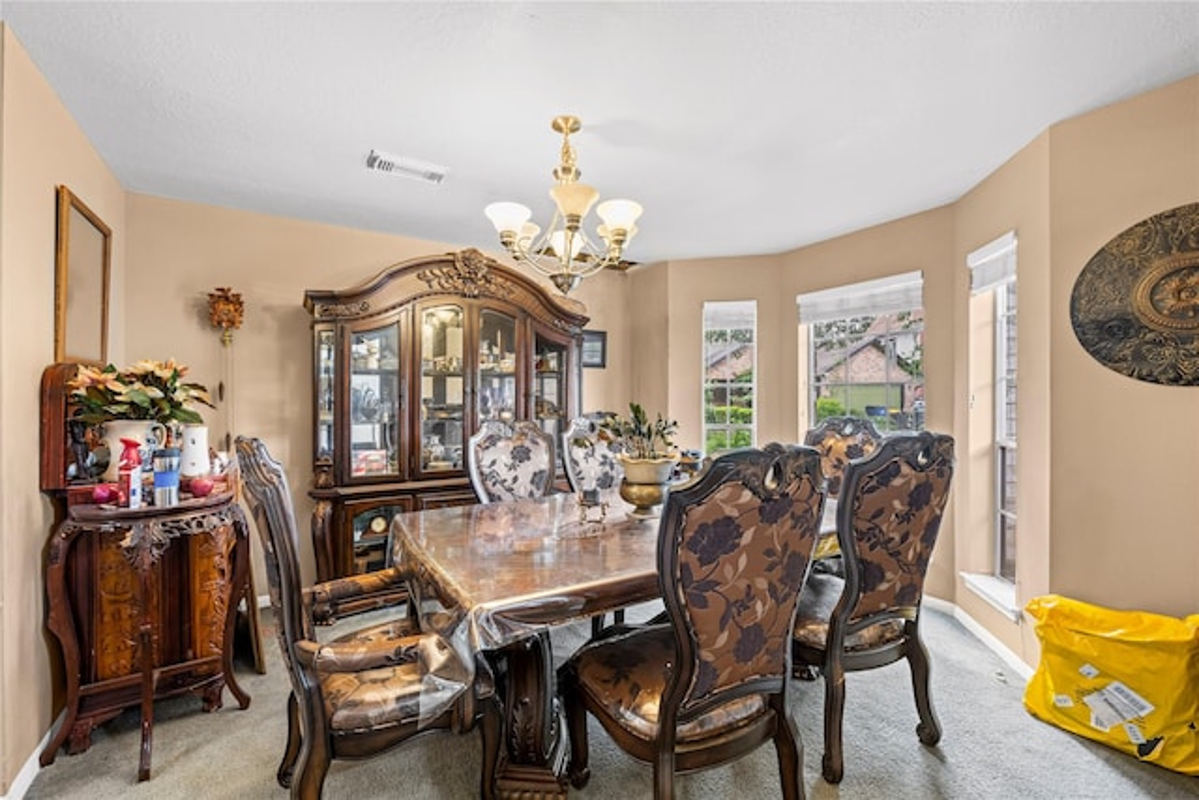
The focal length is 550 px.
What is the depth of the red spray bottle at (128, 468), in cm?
201.0
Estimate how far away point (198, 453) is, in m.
2.254
